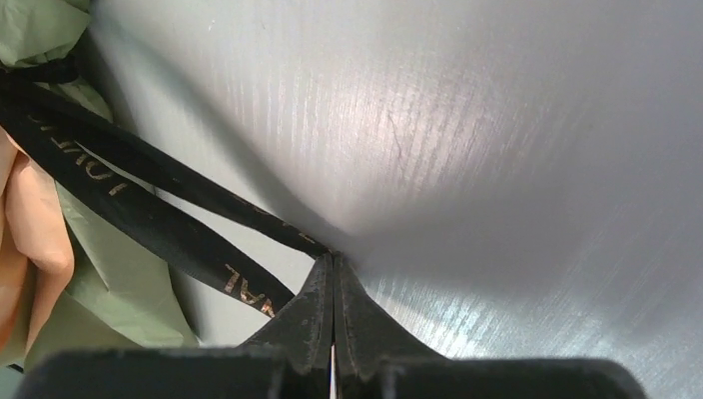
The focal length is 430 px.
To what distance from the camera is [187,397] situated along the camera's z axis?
1.18 inches

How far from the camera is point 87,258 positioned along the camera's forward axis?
19.4 cm

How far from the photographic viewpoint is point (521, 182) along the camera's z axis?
0.289 feet

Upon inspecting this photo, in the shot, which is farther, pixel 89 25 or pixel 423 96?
pixel 89 25

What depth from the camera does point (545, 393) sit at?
3.1 centimetres

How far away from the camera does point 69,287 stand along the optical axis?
0.665ft

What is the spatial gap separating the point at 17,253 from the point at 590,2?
23.2 cm

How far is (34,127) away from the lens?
0.498 ft

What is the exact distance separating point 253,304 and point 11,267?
0.130m

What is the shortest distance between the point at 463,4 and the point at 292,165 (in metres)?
0.069

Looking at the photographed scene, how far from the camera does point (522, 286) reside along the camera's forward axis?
0.099m

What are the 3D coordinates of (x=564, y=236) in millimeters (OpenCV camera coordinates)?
(43, 7, 87)

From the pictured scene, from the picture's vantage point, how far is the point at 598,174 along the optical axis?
78 millimetres

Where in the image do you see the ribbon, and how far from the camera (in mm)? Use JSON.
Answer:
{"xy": [155, 217], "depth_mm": 145}

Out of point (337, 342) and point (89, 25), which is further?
point (89, 25)

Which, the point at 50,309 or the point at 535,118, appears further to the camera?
the point at 50,309

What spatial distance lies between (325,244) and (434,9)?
0.080m

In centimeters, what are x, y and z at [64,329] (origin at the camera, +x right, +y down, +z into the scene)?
(-14.9, 6.7, 21.5)
